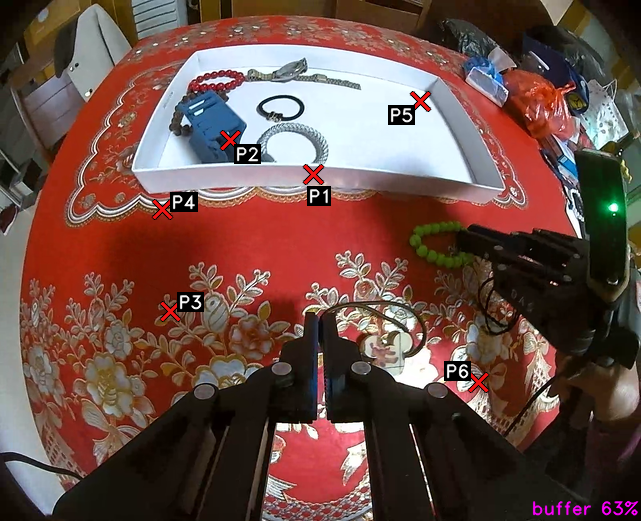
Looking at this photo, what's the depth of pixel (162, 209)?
Around 16.2 centimetres
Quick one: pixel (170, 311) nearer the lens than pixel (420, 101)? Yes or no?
Yes
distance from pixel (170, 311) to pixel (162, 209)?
Around 8.0 centimetres
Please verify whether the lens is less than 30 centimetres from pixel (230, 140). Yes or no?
Yes
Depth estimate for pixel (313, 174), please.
Around 16.8 centimetres
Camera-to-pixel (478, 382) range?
Around 15.9 centimetres
